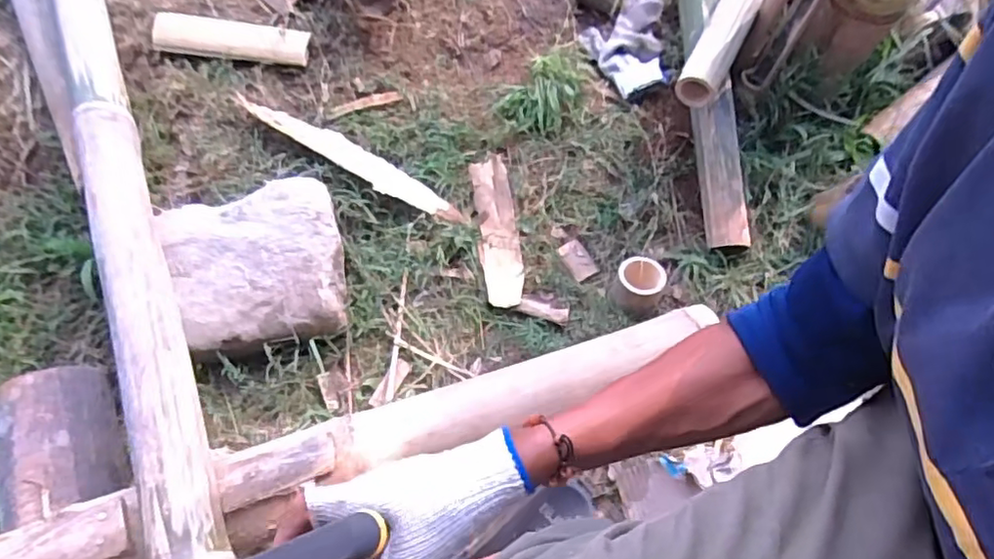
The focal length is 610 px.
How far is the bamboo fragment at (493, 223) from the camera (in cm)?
80.2
